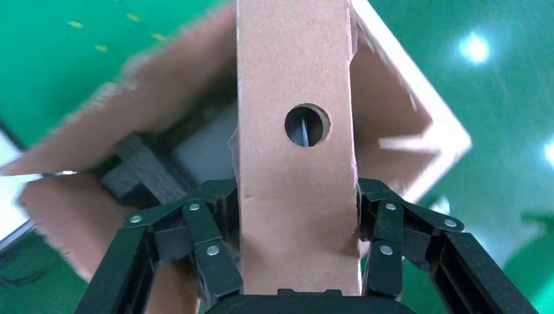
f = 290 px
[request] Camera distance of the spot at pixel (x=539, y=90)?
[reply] Approximately 56.0 cm.
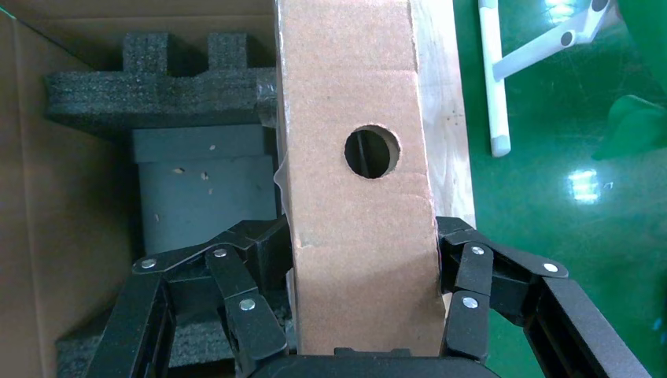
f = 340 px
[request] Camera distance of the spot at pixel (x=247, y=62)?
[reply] Approximately 35.2 cm.
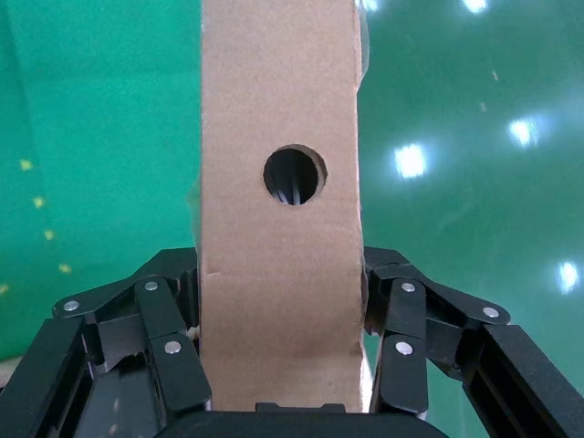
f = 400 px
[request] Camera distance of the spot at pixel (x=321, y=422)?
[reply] Approximately 6.9 cm.
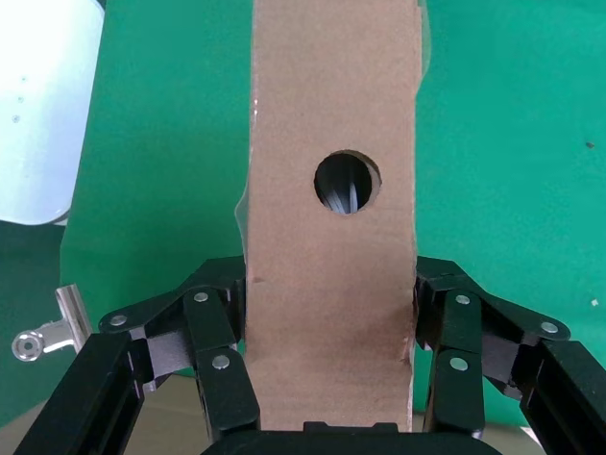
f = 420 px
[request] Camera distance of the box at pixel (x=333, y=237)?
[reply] Approximately 12.8 cm.
